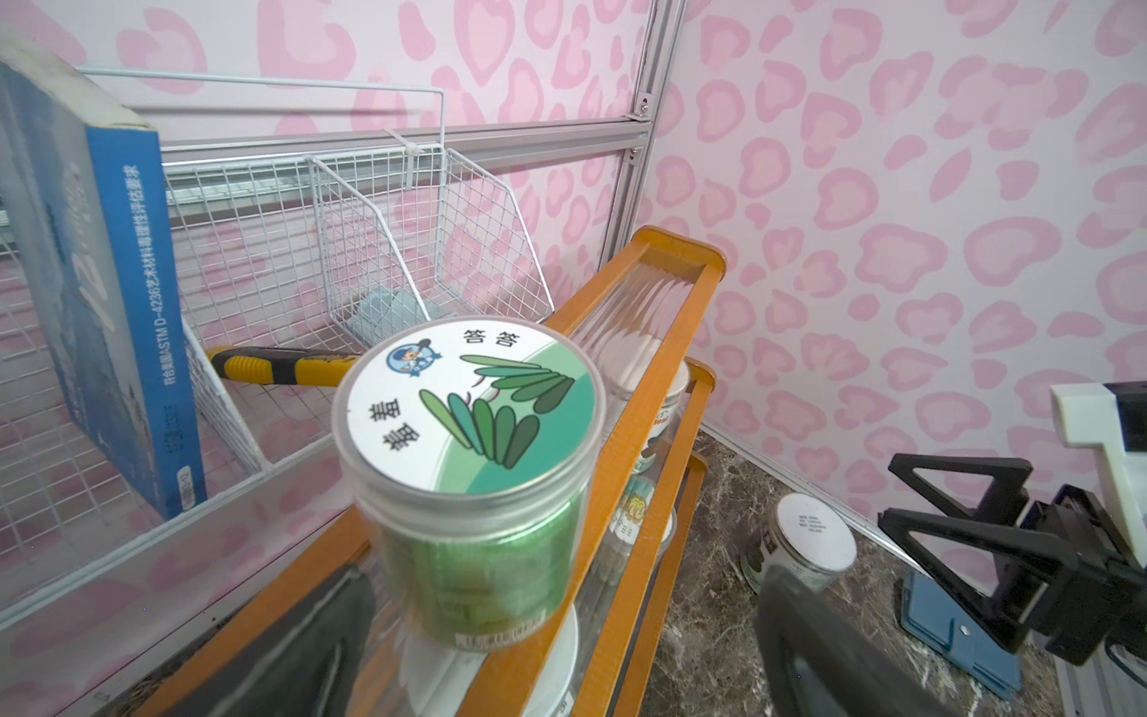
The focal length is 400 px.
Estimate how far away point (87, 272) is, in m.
0.150
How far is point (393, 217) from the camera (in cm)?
36.6
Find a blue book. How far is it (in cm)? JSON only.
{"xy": [97, 227], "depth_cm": 13.4}
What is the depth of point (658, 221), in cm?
67.9
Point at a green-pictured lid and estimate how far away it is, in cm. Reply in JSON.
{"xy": [472, 399], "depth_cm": 12.1}
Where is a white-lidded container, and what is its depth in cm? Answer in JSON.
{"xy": [806, 544], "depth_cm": 42.6}
